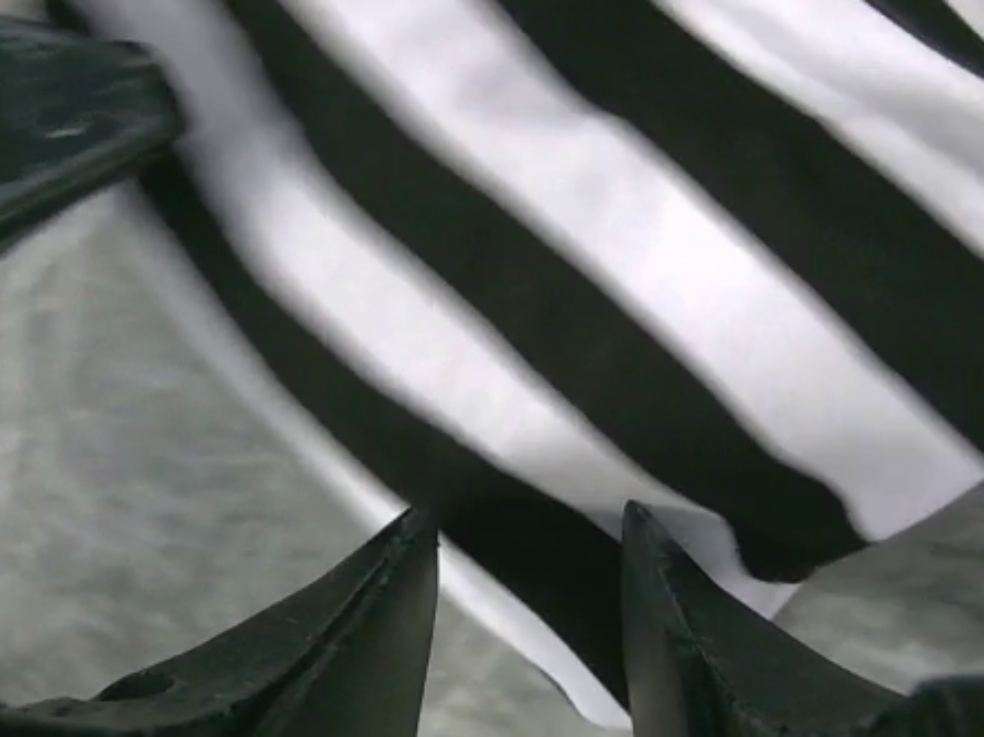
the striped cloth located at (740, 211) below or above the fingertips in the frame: Above.
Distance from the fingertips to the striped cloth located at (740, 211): 6 cm.
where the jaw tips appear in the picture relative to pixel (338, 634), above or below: Above.
